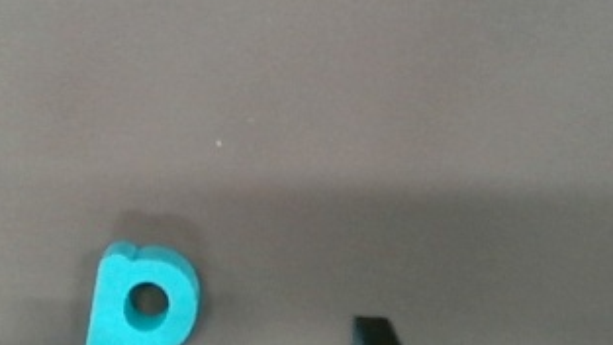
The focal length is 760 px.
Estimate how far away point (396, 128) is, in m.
0.179
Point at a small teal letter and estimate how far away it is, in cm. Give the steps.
Pixel: (118, 328)
Opposite edges: (93, 307), (192, 323)
Size in the image = sqrt((192 - 93)**2 + (323 - 307)**2) = 100 px
Actual size ~ 2.3 cm
Depth = focal length * actual size / size in the image = 760 * 2.3 / 100 = 17.5 cm
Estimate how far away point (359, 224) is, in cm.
18.2
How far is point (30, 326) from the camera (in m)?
0.188
